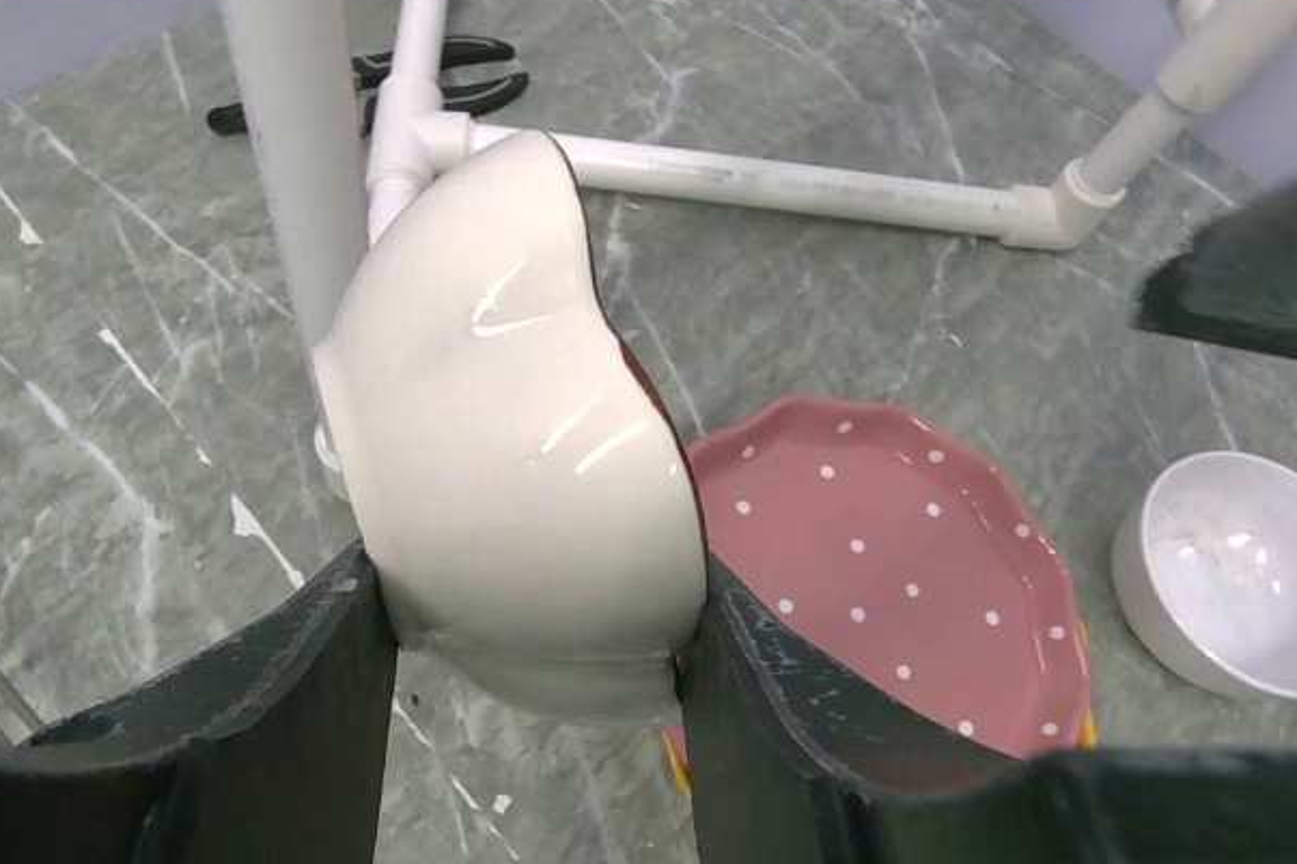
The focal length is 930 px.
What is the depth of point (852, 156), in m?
0.547
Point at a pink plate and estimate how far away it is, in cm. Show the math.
Position in the image: (873, 526)
Opposite edges: (720, 431), (1089, 677)
Size in pixels = sqrt((1089 - 720)^2 + (677 - 431)^2) = 443 px
Physical size ≈ 18.3 cm
Depth = focal length * physical size / size in pixels = 930 * 18.3 / 443 = 38.4 cm
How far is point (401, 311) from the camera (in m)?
0.121
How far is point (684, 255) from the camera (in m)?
0.497
